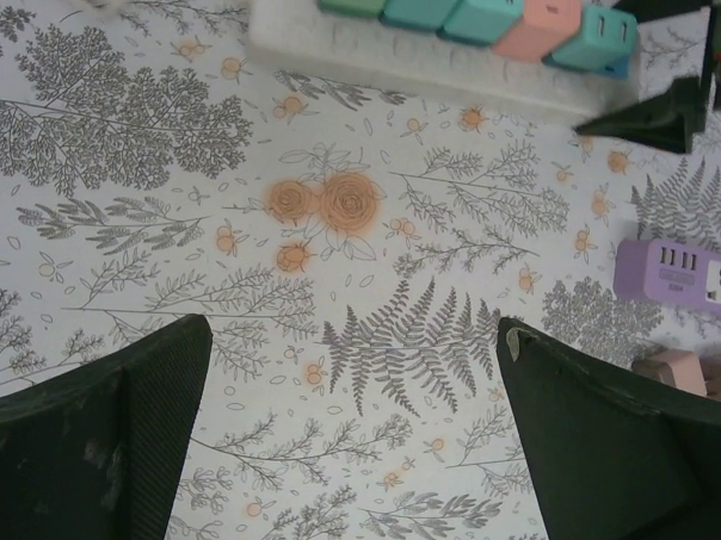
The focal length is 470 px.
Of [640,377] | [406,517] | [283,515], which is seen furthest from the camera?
[406,517]

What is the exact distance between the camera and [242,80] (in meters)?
0.314

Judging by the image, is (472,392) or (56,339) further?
(472,392)

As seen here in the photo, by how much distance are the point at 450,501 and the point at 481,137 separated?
0.906ft

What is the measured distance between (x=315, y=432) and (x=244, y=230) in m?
0.146

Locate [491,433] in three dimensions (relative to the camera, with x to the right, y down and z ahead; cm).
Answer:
(9.9, 12.4, 35.8)

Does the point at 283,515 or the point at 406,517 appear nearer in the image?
the point at 283,515

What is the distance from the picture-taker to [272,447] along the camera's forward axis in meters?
0.313

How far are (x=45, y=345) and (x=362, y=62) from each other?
0.268m

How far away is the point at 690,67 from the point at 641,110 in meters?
0.168

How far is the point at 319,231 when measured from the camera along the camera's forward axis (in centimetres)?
32.6

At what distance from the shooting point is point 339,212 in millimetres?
330

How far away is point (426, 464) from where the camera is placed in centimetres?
34.3

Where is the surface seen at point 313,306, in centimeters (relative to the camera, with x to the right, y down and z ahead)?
(-3.3, 2.6, 32.3)

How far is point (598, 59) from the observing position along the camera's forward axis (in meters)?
0.325

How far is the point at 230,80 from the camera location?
312 mm

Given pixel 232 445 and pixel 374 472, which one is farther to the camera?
pixel 374 472

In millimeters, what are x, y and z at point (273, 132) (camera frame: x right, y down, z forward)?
(-60, -94, 319)

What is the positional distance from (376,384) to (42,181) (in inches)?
9.98

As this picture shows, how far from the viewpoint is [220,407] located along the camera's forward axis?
0.304 metres

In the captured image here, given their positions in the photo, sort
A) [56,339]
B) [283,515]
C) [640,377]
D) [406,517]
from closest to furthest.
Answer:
[640,377] → [56,339] → [283,515] → [406,517]

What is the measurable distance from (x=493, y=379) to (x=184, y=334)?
28.5 centimetres

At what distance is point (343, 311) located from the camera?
0.329 metres
